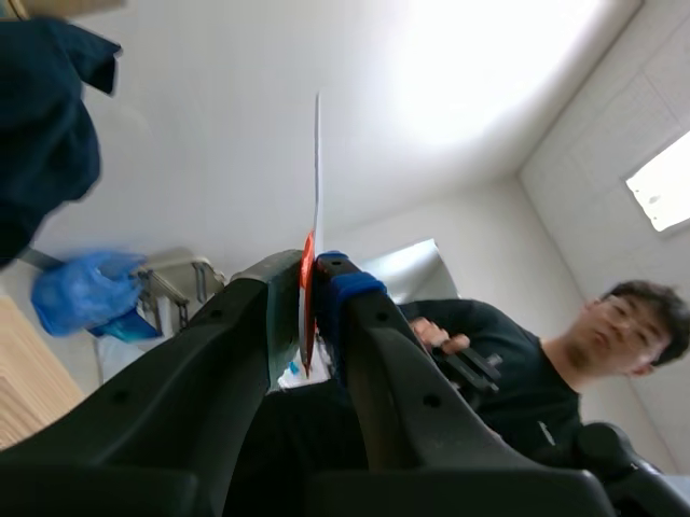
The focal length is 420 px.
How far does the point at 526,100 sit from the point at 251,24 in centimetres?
126.3

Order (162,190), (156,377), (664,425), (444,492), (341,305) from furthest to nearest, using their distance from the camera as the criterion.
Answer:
1. (664,425)
2. (162,190)
3. (341,305)
4. (156,377)
5. (444,492)

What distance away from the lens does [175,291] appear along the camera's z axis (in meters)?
2.222

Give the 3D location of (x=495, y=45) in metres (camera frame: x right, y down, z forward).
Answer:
(0.493, -0.721, 1.431)

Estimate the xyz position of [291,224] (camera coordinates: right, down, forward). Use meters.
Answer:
(-0.307, -0.160, 2.168)

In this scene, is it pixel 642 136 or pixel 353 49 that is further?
pixel 642 136

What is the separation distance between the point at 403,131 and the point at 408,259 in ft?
3.452

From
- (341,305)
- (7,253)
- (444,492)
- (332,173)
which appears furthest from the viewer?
(332,173)

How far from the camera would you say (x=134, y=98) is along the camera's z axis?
1.140m

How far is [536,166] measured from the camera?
93.21 inches

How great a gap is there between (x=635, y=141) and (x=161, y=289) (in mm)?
2222

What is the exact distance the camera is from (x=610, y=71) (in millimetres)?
1663

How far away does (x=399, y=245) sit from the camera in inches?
99.90

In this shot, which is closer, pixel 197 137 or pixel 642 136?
pixel 197 137

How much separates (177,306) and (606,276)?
7.641 feet

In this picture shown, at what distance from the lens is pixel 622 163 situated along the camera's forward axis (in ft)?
5.841

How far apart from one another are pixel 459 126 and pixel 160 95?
1227mm

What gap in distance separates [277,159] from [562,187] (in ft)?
5.003

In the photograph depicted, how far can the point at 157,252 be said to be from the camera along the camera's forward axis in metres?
1.947

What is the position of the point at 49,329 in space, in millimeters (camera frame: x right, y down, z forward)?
(-1168, 283, 1607)

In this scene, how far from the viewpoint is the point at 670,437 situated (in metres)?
2.155

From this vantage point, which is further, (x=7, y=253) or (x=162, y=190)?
(x=162, y=190)

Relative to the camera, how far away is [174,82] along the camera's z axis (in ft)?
3.747
